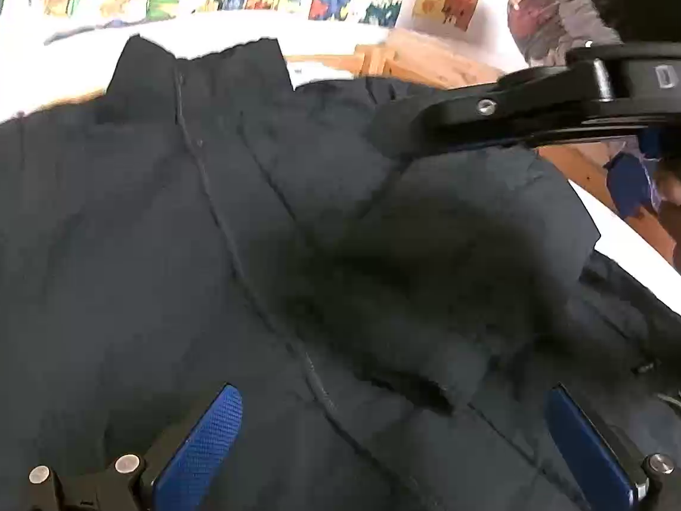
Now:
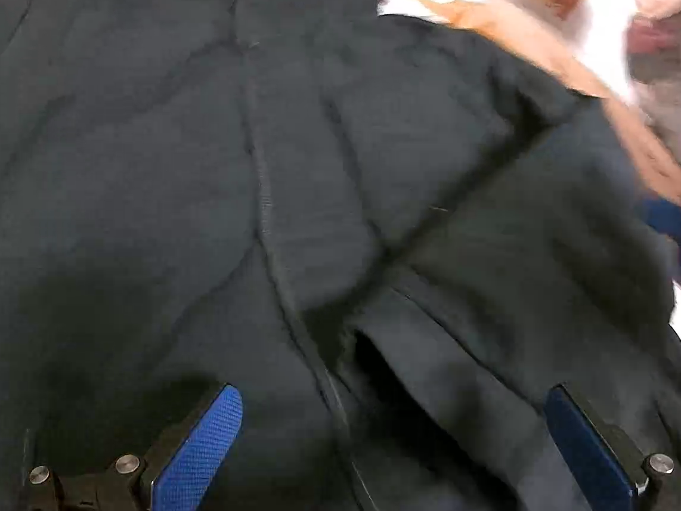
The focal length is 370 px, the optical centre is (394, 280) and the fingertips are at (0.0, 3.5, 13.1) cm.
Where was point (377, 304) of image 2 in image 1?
[331, 292]
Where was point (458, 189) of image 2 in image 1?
[374, 204]
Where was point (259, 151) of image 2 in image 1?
[225, 224]
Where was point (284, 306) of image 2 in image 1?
[261, 313]
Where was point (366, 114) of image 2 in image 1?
[295, 174]
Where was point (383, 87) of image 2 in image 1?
[304, 149]
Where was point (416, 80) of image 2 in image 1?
[331, 134]
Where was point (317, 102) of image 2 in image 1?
[258, 176]
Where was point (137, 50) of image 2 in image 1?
[116, 171]
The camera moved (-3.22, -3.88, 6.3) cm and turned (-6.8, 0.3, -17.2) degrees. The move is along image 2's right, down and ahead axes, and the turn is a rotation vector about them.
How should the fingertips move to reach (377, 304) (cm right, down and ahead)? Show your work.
Match in image 1: (331, 292)
Lens distortion: small
With the camera's turn undone = (331, 292) rotated by (6.8, -0.3, 17.2) degrees = (334, 229)
Parallax in y = 229 - 304 = -75 px
Pixels from centre = 229 - 280 = -51 px
Depth = (focal length * move down - pixels from centre * move ahead) / parallax = (370 * (-3.88) - (-51) * 6.3) / (-75) = (-1435.6 - (-321.3)) / (-75) = -1114.3 / (-75) = 14.9 cm
Right of the camera = (x - centre x) * depth / focal length = (377 - 394) * 14.9 / 370 = -0.7 cm
Down from the camera = (y - centre y) * depth / focal length = (304 - 280) * 14.9 / 370 = 1.0 cm
Offset = (right, down, depth) - fingertips = (-0.7, 1.0, 14.9) - (0.0, 3.5, 13.1) = (-0.7, -2.5, 1.8) cm
Between the fingers? no
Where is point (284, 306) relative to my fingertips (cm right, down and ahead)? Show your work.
Match in image 1: (261, 313)
Lens distortion: small
With the camera's turn undone = (261, 313) rotated by (6.8, -0.3, 17.2) degrees = (261, 228)
Parallax in y = 228 - 306 = -78 px
Pixels from centre = 228 - 280 = -52 px
Depth = (focal length * move down - pixels from centre * move ahead) / parallax = (370 * (-3.88) - (-52) * 6.3) / (-78) = (-1435.6 - (-327.6)) / (-78) = -1108 / (-78) = 14.2 cm
Right of the camera: about -4.4 cm
Down from the camera: about 1.0 cm
Offset = (right, down, depth) - fingertips = (-4.4, 1.0, 14.2) - (0.0, 3.5, 13.1) = (-4.4, -2.5, 1.1) cm
Between the fingers? no
